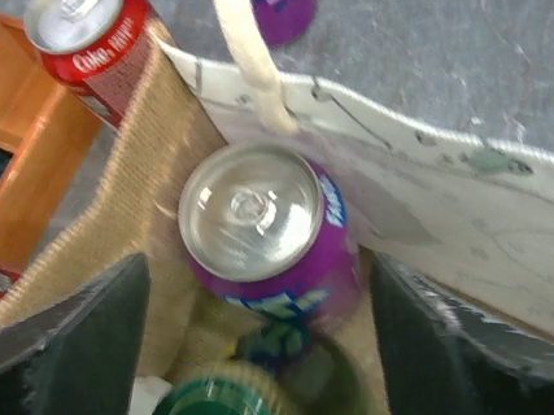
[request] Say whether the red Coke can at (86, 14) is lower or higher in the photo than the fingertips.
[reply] Higher.
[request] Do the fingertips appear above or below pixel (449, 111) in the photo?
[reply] Below.
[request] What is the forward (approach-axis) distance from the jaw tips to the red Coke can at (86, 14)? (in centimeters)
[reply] 14.6 centimeters.
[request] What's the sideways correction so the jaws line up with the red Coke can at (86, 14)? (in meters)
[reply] 0.084 meters to the left.
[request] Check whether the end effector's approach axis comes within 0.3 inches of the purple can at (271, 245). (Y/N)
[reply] N.
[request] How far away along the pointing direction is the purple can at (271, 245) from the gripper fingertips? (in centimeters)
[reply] 1.9 centimeters.
